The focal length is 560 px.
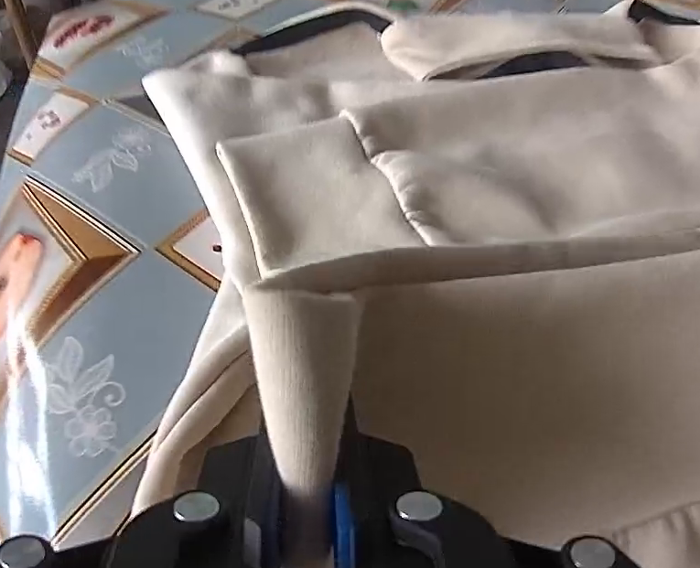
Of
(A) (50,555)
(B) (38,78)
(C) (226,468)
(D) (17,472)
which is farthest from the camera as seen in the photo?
(B) (38,78)

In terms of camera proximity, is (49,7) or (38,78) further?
(49,7)

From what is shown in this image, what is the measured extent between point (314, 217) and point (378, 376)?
126mm

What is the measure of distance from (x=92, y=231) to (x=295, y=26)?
0.198 meters

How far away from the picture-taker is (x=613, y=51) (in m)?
0.336

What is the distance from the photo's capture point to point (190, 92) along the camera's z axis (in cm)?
29.7

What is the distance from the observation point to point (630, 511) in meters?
0.156

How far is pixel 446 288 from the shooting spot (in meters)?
0.139

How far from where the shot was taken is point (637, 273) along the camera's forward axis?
158 millimetres

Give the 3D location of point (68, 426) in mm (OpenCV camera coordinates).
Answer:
(-114, 59, 203)

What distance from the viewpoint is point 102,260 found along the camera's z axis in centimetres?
25.7

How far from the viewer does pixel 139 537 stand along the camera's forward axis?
0.225ft

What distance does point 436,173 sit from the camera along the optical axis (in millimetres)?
254

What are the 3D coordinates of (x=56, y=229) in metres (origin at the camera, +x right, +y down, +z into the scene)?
(-0.159, -0.029, 0.274)

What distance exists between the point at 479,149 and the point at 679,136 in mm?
141

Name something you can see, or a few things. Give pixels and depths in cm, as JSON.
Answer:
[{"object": "cream jacket", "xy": [580, 194], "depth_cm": 26.8}, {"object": "folded sleeve cuff", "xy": [296, 201], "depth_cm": 24.8}]

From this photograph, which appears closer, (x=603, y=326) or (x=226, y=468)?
(x=226, y=468)

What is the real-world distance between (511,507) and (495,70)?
27.2 cm
